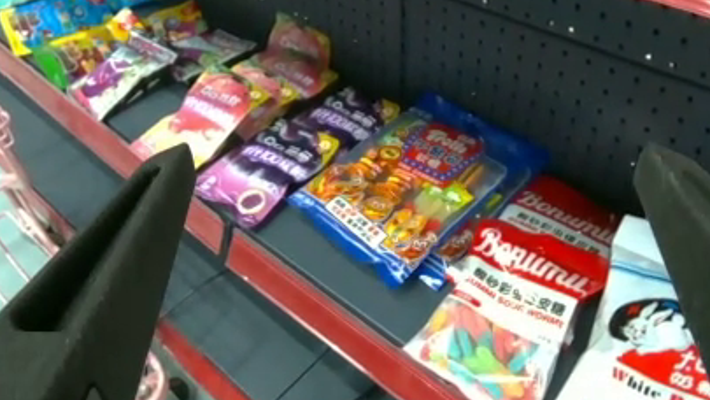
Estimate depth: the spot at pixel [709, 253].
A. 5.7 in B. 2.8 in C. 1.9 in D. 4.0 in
D

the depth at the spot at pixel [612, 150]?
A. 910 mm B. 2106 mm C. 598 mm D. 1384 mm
C

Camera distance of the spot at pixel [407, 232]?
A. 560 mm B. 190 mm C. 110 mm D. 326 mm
A

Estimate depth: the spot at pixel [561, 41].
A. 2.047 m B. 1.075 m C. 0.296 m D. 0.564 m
D

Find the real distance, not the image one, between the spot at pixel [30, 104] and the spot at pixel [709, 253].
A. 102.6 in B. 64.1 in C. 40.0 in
B

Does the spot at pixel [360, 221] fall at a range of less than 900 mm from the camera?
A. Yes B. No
A

